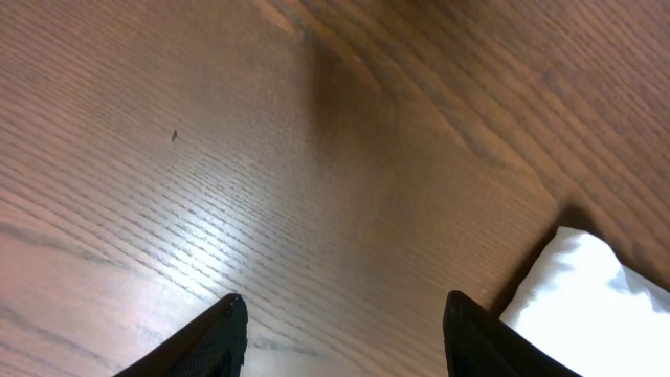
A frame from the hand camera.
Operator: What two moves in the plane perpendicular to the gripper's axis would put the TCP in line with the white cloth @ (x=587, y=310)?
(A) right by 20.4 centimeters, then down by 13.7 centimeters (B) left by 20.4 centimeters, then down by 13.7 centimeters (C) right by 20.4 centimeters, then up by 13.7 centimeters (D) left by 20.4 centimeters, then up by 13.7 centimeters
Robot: A
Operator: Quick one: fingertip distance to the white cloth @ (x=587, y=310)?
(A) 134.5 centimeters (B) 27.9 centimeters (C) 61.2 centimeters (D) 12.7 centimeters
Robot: B
